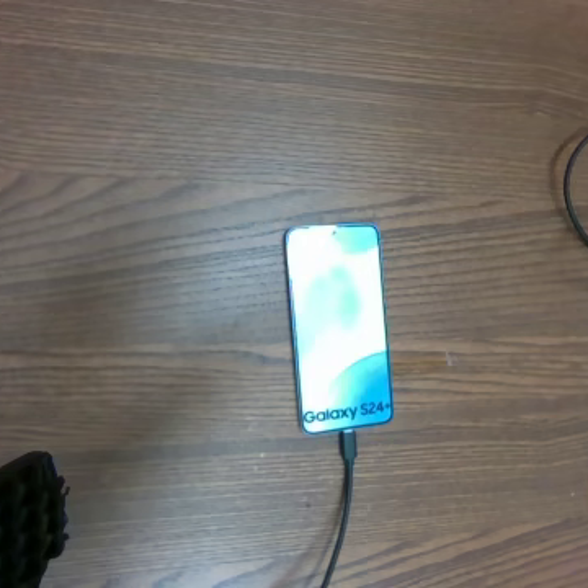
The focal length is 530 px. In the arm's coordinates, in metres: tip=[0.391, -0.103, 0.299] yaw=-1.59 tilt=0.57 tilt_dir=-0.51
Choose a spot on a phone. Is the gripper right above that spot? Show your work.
Phone: pixel (342, 365)
Spot straight below the gripper: (194, 357)
Gap right in the image ≈ 0.111 m
Gap up in the image ≈ -0.007 m
Image right, in the arm's axes = (cos(yaw), sin(yaw)) = (cos(-1.59), sin(-1.59)) = (-0.019, -1.000)
Image up, in the arm's axes = (-sin(yaw), cos(yaw)) = (1.000, -0.019)
Move = gap right * image right + gap up * image up = 0.111 * (-0.019, -1.000) + (-0.007) * (1.000, -0.019) = (-0.009, -0.111) m
Target = tip + move = (0.391, -0.103) + (-0.009, -0.111) = (0.382, -0.214) m
Length of the move = sqrt((-0.009)^2 + (-0.111)^2) = 0.111 m
Lined up (within 0.02 m)? 0.111 >= 0.02, so no
